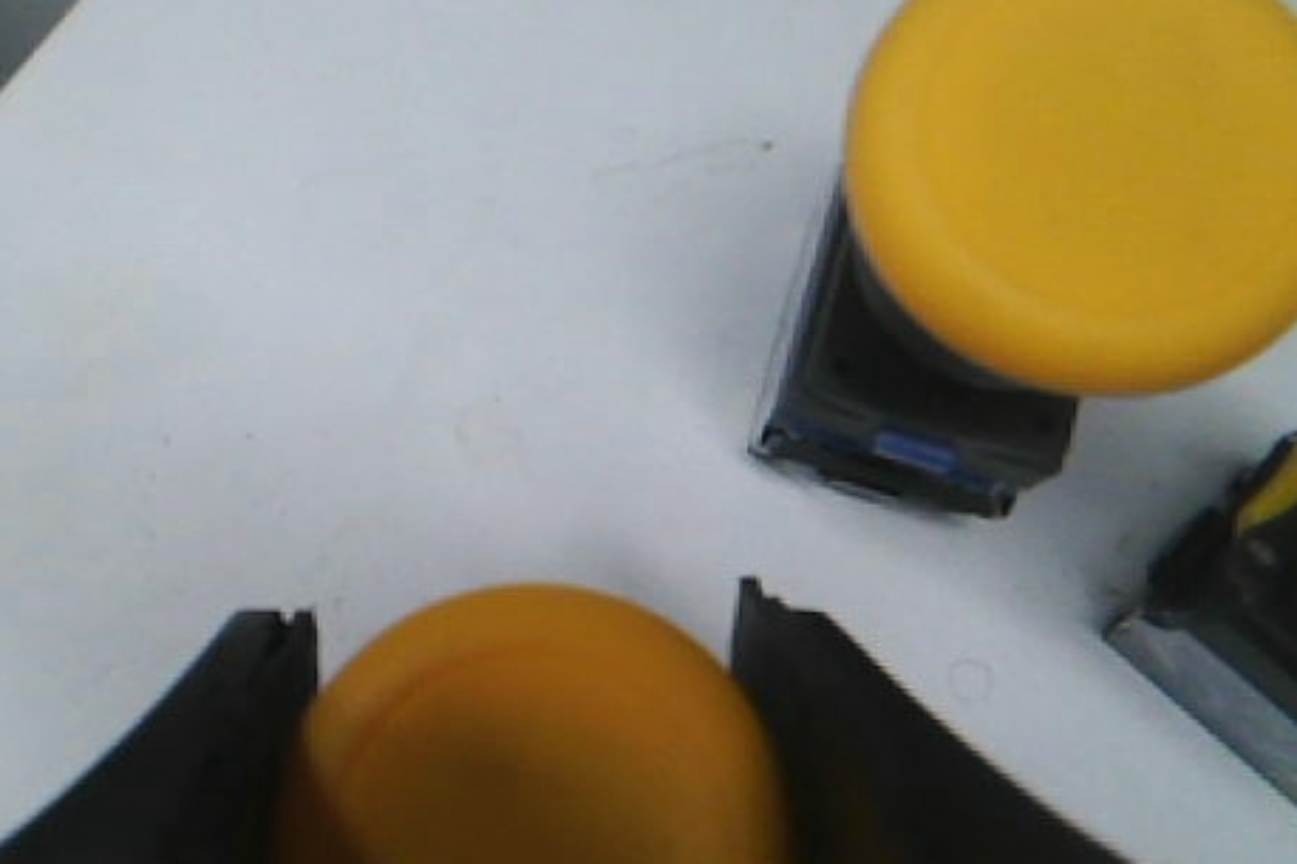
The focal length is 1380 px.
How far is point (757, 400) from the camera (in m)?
0.18
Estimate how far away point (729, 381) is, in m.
0.18
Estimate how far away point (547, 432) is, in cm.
18.1
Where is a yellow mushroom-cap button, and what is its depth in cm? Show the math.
Pixel: (533, 837)
Endpoints: (276, 856), (785, 856)
Apparent size = 785 − 276 = 509 px
Physical size ≈ 3.7 cm
Depth = focal length × physical size ÷ apparent size = 1380 × 3.7 ÷ 509 = 10.0 cm
